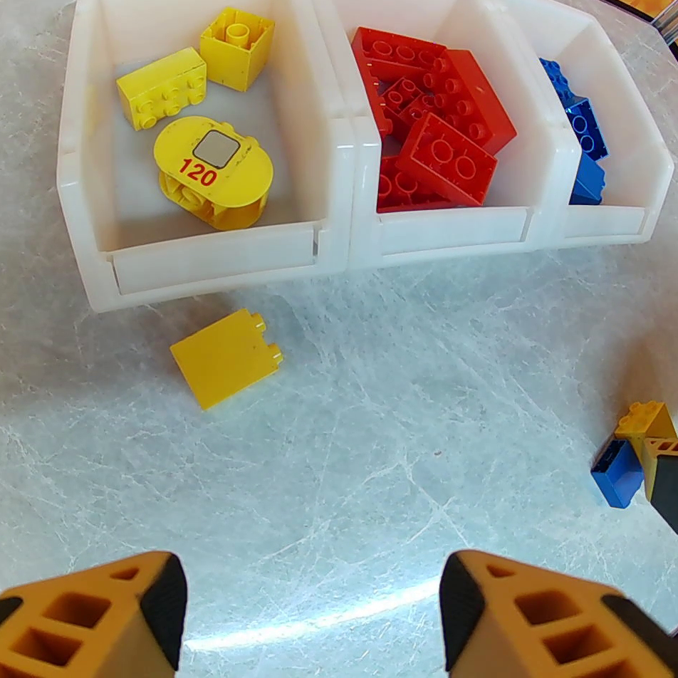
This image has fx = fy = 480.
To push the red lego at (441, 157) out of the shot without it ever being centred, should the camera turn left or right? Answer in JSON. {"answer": "left"}
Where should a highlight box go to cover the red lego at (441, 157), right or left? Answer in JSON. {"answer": "right"}
